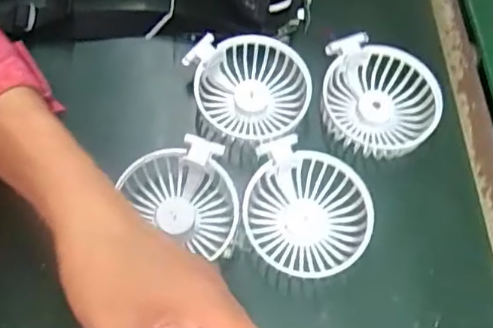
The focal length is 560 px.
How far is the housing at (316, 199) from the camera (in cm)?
40.3
